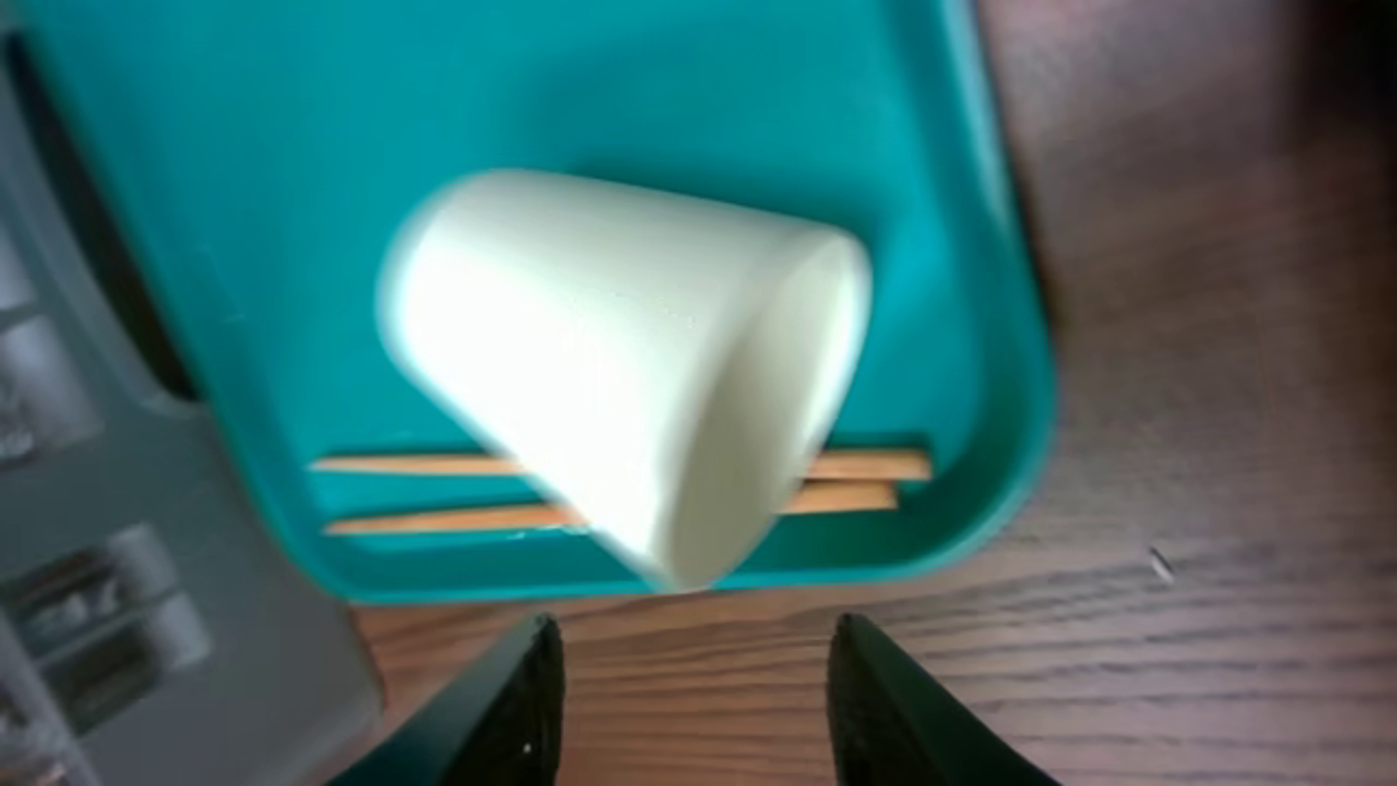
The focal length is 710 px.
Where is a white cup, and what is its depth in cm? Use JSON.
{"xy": [623, 324], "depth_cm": 11.4}
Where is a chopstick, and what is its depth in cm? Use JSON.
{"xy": [845, 494], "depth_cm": 17.7}
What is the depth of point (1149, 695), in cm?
16.7
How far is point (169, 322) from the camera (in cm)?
28.4
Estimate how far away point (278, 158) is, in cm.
24.3
